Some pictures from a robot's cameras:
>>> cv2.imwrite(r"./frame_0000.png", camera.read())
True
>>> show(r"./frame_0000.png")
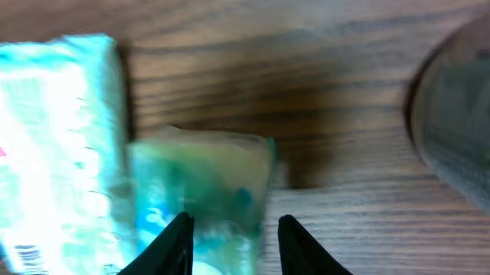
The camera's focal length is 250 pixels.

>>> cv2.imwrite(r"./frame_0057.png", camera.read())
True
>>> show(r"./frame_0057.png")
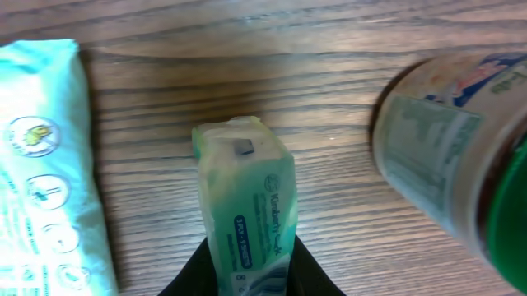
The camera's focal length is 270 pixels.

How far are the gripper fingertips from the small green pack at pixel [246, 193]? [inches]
1.5 inches.
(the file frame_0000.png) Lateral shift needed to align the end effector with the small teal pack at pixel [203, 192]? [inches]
Left 0.6 inches.
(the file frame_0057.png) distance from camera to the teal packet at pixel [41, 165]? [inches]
3.3 inches.
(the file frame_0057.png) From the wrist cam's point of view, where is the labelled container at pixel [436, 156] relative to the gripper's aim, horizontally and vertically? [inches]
Right 2.1 inches, up 1.4 inches.
